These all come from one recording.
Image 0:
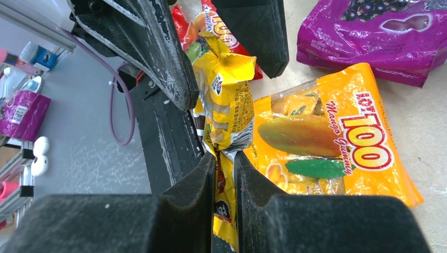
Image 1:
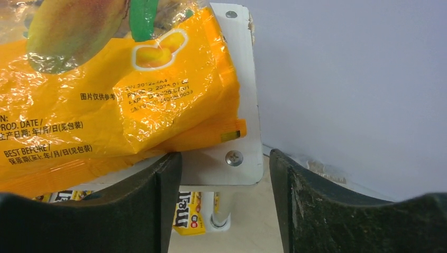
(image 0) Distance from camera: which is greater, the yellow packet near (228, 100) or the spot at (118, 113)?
spot at (118, 113)

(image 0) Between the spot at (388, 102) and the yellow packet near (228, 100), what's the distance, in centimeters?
22.6

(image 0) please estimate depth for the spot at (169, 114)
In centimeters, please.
40.9

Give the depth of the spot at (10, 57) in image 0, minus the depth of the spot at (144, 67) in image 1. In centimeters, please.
60.4

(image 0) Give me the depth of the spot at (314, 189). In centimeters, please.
20.9

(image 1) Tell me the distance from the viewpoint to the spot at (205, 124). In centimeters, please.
12.7

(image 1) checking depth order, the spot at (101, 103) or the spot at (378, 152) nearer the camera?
spot at (101, 103)

